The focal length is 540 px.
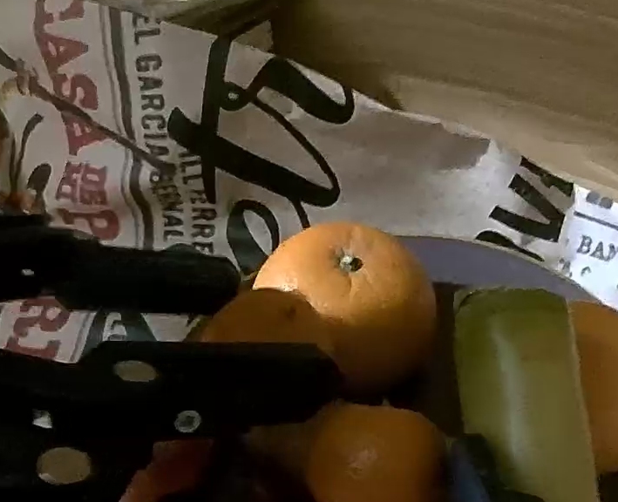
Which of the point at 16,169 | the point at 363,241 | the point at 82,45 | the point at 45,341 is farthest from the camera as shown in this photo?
the point at 16,169

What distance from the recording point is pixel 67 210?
28.3 cm

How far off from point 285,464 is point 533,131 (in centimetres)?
20.9

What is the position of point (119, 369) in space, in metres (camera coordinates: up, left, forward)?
(-0.019, 0.032, 0.085)

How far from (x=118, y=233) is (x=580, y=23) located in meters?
0.26

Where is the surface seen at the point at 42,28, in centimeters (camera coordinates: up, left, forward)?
(11.3, 13.1, 22.7)

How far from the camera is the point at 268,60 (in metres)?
0.22

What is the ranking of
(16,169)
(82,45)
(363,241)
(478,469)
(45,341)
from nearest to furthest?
(478,469) → (363,241) → (82,45) → (45,341) → (16,169)

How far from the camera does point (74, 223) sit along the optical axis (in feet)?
0.95

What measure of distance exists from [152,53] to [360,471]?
190mm

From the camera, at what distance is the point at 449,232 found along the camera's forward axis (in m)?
0.26

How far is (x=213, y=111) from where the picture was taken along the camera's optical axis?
23.1 cm

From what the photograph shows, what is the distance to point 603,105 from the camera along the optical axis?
0.22 meters

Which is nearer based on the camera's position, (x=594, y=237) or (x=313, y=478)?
(x=313, y=478)

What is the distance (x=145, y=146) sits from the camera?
0.25 metres

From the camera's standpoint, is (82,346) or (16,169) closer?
(82,346)

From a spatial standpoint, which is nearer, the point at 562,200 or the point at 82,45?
the point at 82,45

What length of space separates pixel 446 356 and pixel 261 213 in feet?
0.41

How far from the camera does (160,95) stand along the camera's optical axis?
228mm

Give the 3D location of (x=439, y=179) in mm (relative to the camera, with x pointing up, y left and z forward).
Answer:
(35, -61, 250)

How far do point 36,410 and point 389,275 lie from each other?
4.99 inches

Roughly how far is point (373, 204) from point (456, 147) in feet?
0.17

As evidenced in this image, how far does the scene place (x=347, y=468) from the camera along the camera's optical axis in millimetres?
111
